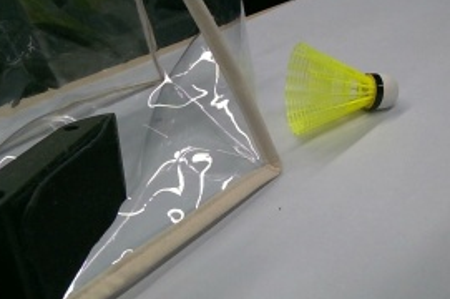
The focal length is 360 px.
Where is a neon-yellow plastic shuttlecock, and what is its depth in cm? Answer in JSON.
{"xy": [331, 90], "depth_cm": 25.5}
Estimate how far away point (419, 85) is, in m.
0.301
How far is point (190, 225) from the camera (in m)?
0.186
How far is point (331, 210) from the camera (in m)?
0.194
